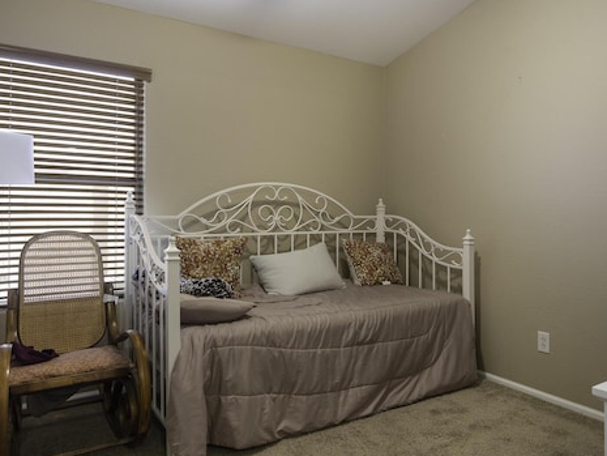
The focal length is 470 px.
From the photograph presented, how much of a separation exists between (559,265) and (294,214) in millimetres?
1783

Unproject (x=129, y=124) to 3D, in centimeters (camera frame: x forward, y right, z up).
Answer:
(291, -105, 63)

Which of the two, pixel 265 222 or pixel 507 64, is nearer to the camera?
pixel 507 64

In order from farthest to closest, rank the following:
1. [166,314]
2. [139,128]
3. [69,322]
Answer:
[139,128] > [69,322] > [166,314]

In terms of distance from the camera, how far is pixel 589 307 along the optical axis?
239 centimetres

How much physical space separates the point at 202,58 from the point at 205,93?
0.75ft

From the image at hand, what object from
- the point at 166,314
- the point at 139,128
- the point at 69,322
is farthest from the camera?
the point at 139,128

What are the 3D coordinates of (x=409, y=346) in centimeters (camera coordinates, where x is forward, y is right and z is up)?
(258, 59, -66)

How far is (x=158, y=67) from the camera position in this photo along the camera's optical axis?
2951 millimetres

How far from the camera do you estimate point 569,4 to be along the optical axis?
8.00ft

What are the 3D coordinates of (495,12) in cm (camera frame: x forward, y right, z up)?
(286, 122, 137)

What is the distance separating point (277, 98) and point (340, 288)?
1.43m

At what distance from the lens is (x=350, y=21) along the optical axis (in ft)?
10.4

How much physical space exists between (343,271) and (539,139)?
1679mm

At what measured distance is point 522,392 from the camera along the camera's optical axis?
2.72 m

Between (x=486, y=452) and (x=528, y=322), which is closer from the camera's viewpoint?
(x=486, y=452)

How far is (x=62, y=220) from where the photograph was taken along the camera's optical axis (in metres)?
2.72

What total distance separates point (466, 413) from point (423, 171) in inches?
67.9

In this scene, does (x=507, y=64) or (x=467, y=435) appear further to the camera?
(x=507, y=64)

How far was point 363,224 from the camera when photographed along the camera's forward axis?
3.71m

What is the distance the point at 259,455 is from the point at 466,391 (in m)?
1.36

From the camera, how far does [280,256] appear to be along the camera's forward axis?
3.05m

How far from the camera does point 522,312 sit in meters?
2.75
